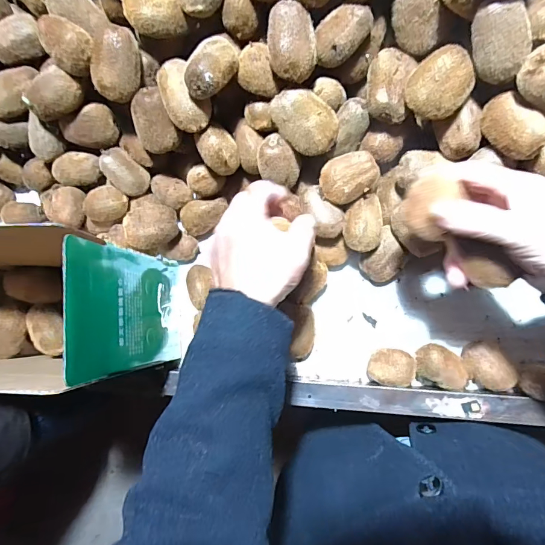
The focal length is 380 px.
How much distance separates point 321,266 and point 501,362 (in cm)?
22.7

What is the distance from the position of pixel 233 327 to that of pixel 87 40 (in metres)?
0.339

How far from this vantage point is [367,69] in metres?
0.409

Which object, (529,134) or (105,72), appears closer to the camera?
(529,134)

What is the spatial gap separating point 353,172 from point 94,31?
1.025 ft

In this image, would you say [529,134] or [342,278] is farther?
[342,278]

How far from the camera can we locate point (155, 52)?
1.475 feet

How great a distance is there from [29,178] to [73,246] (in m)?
0.285

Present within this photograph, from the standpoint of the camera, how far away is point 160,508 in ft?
0.883

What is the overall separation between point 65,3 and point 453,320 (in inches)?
21.94

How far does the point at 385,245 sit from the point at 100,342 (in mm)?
319

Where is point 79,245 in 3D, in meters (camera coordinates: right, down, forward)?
(-0.154, -0.022, 0.306)

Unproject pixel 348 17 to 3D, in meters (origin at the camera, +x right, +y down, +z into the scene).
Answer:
(0.073, -0.246, 0.369)

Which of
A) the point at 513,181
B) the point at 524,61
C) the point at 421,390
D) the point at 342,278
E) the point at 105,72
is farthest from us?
the point at 342,278

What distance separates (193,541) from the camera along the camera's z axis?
0.262 meters

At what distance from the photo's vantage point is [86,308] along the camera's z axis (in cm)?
31.2

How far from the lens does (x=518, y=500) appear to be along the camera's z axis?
10.09 inches

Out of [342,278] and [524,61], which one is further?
[342,278]

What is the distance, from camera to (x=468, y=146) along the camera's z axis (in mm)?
392

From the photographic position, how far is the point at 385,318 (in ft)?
1.579

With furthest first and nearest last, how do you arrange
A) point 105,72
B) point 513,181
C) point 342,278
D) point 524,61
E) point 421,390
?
1. point 342,278
2. point 421,390
3. point 105,72
4. point 524,61
5. point 513,181

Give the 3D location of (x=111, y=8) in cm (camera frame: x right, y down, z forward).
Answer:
(-17.5, -28.6, 41.5)

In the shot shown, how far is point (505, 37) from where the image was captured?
32.8cm
